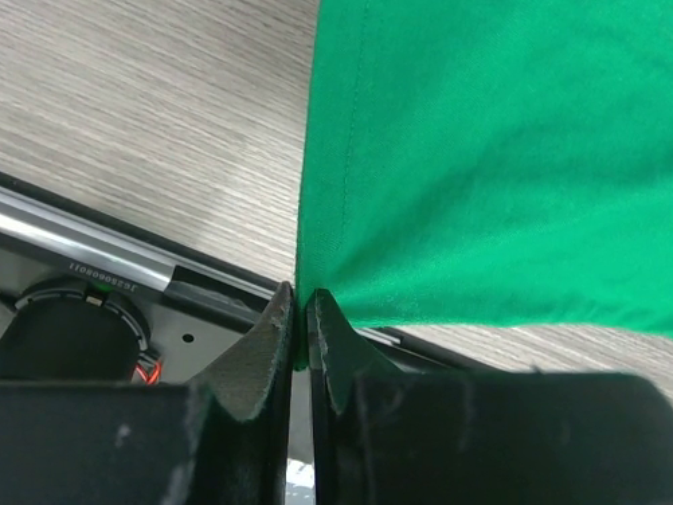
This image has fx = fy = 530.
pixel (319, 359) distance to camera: 4 in
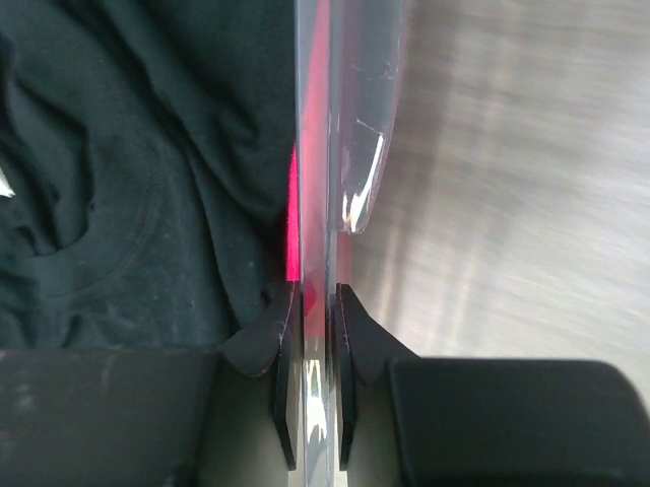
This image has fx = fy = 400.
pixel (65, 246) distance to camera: 11 in
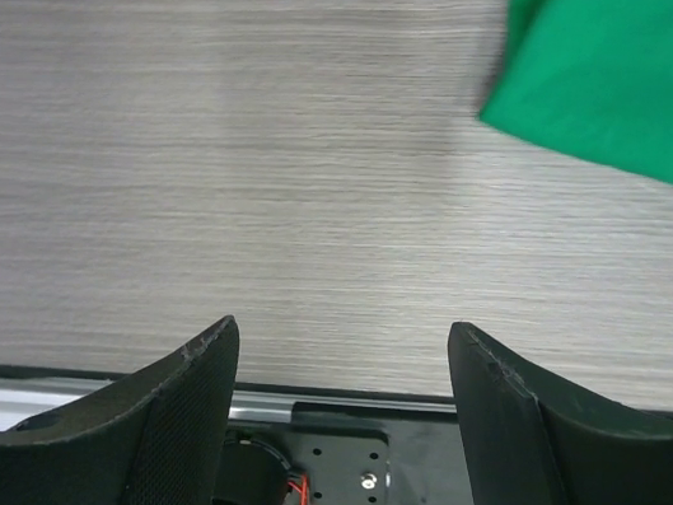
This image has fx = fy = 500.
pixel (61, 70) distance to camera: 11 in
